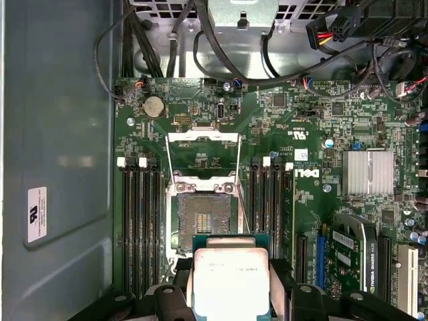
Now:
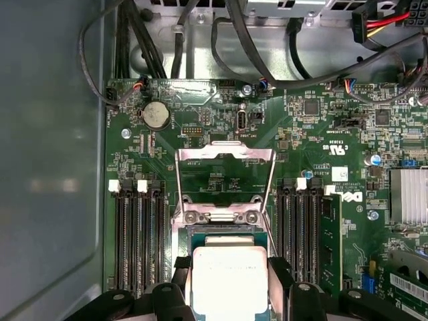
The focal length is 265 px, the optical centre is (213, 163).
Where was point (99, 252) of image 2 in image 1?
[110, 214]
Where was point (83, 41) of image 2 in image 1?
[97, 50]
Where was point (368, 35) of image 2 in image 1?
[320, 43]
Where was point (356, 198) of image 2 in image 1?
[314, 174]
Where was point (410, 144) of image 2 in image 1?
[360, 131]
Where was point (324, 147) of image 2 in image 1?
[288, 133]
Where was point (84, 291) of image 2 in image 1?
[97, 242]
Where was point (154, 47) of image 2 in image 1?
[153, 51]
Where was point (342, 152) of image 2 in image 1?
[304, 137]
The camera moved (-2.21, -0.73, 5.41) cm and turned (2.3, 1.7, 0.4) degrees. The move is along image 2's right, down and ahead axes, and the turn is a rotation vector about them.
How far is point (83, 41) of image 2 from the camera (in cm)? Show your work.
Match in image 1: (97, 50)
Lens distortion: small
Corrected for the turn = (97, 50) rotated by (-2.3, -1.7, -0.4) degrees = (89, 62)
Parallax in y = 62 - 41 = 21 px
Pixels from centre = 62 - 163 = -101 px
Depth = (focal length * move down - pixels from centre * move ahead) / parallax = (265 * (-0.73) - (-101) * 5.41) / 21 = (-193.45 - (-546.41)) / 21 = 352.96 / 21 = 16.8 cm
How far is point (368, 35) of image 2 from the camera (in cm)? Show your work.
Match in image 1: (320, 43)
Lens distortion: small
Corrected for the turn = (320, 43) rotated by (-2.3, -1.7, -0.4) degrees = (308, 56)
Parallax in x = 308 - 368 = -60 px
Pixels from centre = 308 - 213 = 95 px
Depth = (focal length * move right - pixels from centre * move ahead) / parallax = (265 * (-2.21) - 95 * 5.41) / (-60) = (-585.65 - 513.95) / (-60) = -1099.6 / (-60) = 18.3 cm
